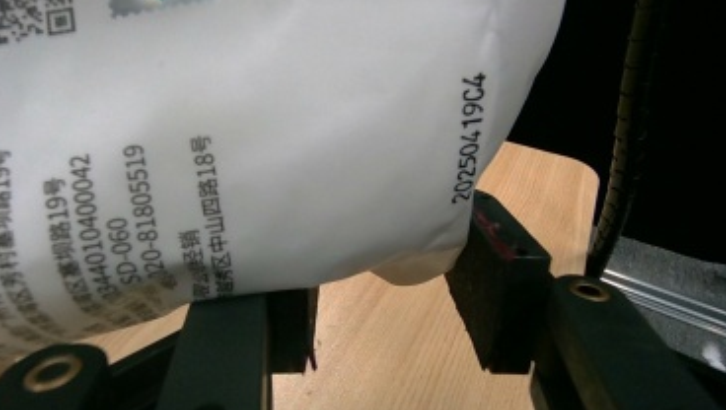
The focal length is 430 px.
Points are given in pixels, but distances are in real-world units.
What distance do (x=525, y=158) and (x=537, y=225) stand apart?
3.44 inches

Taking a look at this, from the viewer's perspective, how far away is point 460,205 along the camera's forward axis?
0.072 meters

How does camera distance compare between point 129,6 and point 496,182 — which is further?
point 496,182

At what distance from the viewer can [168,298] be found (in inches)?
2.57

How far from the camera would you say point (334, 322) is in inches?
8.42

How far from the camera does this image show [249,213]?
6.0 cm

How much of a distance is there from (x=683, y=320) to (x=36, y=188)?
1227 mm

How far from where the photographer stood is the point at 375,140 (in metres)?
0.061

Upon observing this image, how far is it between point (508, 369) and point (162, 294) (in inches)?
2.45

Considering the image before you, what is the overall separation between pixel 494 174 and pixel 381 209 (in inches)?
11.10

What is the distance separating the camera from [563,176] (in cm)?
33.3

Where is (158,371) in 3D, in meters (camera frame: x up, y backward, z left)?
(-0.026, -0.064, 0.031)

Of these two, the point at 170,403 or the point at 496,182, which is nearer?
the point at 170,403

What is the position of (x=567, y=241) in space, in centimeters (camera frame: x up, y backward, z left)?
(-2.3, -27.2, -12.7)

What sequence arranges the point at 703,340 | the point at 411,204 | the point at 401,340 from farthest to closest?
the point at 703,340 > the point at 401,340 > the point at 411,204

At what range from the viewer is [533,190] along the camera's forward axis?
1.038 ft

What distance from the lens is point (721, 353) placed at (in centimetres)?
92.5

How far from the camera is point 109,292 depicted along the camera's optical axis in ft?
0.201

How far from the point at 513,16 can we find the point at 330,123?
0.030 m

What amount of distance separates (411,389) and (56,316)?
0.157 meters

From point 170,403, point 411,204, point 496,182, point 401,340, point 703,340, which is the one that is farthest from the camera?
point 703,340

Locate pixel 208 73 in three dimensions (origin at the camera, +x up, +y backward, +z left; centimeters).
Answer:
(1.7, -5.4, 2.0)

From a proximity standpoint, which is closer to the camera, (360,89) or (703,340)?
(360,89)
